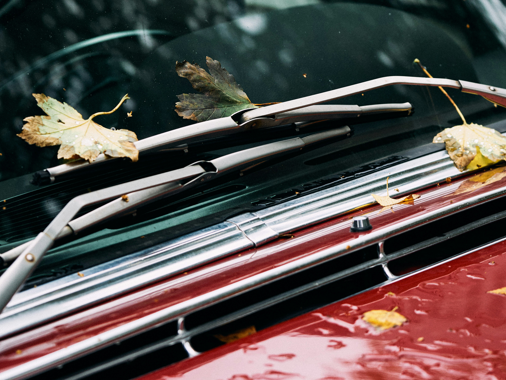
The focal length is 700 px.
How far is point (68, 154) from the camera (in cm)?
66.3
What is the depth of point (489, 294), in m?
0.55
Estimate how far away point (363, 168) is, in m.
0.73
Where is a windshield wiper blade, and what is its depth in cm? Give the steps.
Location: (235, 127)
Opposite edges: (34, 174), (409, 105)
Size in pixels = sqrt((409 - 34)^2 + (174 - 105)^2) = 381 px
Physical size: about 37.2 cm
Depth = focal length * physical size / size in pixels = 700 * 37.2 / 381 = 68.3 cm
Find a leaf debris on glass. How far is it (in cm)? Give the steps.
Location: (76, 132)
Opposite edges: (25, 118), (138, 150)
Size in pixels = sqrt((138 - 25)^2 + (150 - 118)^2) = 117 px
Physical size: about 11.4 cm
Depth = focal length * physical size / size in pixels = 700 * 11.4 / 117 = 68.2 cm
